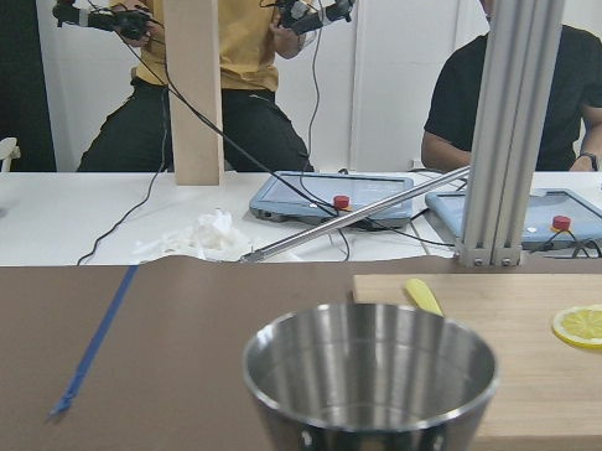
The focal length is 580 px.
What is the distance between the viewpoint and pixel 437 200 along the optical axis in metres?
1.083

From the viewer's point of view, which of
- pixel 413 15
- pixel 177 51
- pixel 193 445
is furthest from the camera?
pixel 413 15

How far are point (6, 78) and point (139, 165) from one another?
110.9 centimetres

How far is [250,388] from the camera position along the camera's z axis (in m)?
0.214

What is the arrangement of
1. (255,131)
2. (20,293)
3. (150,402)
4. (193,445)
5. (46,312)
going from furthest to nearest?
1. (255,131)
2. (20,293)
3. (46,312)
4. (150,402)
5. (193,445)

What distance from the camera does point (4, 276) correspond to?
620mm

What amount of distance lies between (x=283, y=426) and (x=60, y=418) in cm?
28.4

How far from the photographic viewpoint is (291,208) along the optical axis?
1.051 metres

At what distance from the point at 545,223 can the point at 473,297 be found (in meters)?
0.510

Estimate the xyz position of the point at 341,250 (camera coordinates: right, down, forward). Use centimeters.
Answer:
(6.6, 4.2, 94.6)

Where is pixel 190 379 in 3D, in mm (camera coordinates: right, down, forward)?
(-88, 123, 460)

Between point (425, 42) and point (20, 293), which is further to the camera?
point (425, 42)

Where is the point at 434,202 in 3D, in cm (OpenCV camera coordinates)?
(25.1, -4.3, 107.9)

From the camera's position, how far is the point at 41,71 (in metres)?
2.240

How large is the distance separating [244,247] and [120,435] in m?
0.510

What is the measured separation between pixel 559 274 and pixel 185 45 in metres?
0.849

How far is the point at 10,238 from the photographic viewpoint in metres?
0.976

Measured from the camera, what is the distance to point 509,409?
0.402 meters

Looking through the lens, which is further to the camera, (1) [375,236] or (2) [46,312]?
(1) [375,236]

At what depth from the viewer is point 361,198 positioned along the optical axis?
1094 mm

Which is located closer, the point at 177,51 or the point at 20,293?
the point at 20,293

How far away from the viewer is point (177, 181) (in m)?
1.251

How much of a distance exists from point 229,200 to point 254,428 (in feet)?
2.585
